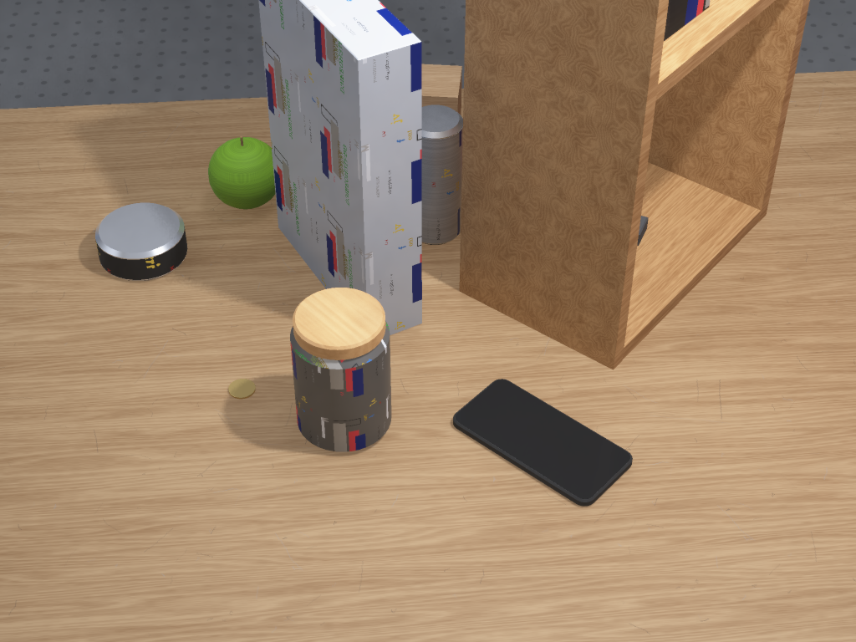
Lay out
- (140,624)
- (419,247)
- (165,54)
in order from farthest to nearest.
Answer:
(165,54)
(419,247)
(140,624)

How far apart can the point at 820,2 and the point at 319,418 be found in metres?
2.227

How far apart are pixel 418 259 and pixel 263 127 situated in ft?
1.210

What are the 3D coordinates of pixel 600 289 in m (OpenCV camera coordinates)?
(0.149, -0.027, 1.235)

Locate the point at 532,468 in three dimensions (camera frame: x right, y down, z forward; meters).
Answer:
(0.087, 0.122, 1.184)

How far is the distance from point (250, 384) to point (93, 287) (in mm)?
208

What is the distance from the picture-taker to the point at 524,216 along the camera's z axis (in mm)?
1246

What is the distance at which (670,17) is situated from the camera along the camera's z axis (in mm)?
1128

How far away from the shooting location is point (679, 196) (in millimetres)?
1445

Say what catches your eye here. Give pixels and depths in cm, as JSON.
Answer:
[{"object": "jar", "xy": [341, 369], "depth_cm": 113.6}, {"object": "box", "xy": [349, 145], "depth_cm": 118.2}]

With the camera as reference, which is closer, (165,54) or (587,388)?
(587,388)

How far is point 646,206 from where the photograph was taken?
1.434 meters

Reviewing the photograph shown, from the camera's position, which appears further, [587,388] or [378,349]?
[587,388]

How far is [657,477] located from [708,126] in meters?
0.402

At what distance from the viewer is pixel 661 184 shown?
1460 mm

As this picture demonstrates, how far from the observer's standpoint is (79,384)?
126.7cm

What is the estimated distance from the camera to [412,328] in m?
1.321

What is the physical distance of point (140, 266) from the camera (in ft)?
4.439
